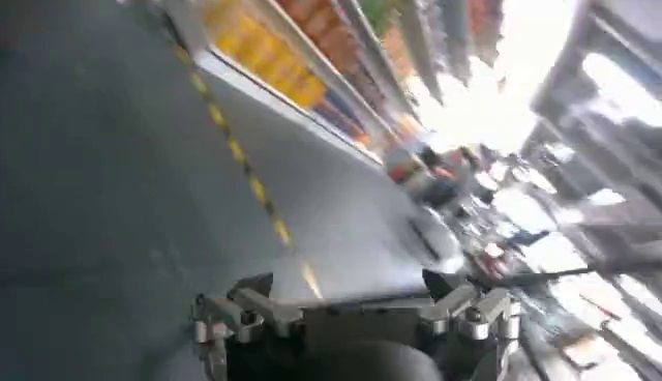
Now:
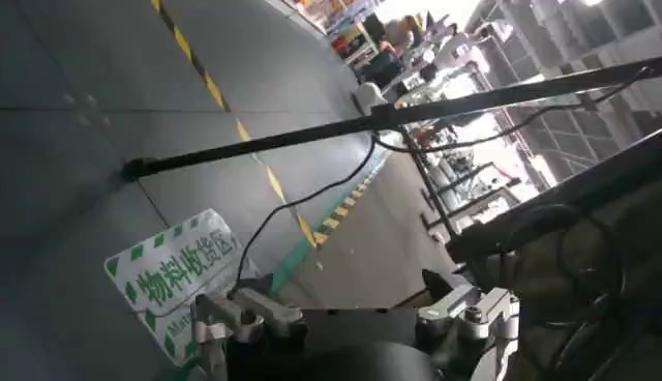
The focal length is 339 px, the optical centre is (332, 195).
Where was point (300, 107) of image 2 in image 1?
[362, 238]
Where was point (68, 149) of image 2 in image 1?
[144, 305]
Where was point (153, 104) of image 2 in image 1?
[227, 250]
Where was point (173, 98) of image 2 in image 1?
[245, 242]
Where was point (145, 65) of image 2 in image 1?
[224, 213]
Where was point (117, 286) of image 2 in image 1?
out of view
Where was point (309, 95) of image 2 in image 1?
[370, 226]
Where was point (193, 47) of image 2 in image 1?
[267, 190]
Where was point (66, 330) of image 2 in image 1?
out of view
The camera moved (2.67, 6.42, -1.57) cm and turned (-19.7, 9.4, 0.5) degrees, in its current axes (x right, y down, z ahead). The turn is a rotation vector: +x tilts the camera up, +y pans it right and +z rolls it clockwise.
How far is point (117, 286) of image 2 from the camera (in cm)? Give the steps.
Same point in image 1: out of view, so can't triangulate
Depth by eye ≈ 45.1 cm
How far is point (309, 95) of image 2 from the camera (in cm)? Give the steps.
Same point in image 1: (370, 226)
Lens distortion: small
Corrected for the turn = (370, 226) rotated by (19.7, -9.4, -0.5) degrees = (314, 107)
Disparity in y = 107 - 95 = 12 px
Pixels from centre = 107 - 195 = -88 px
Depth = (focal length · move down - pixels from centre · move ahead) / disparity = (339 · 6.42 - (-88) · (-1.57)) / 12 = (2176.38 - 138.16) / 12 = 2038.22 / 12 = 169.9 cm
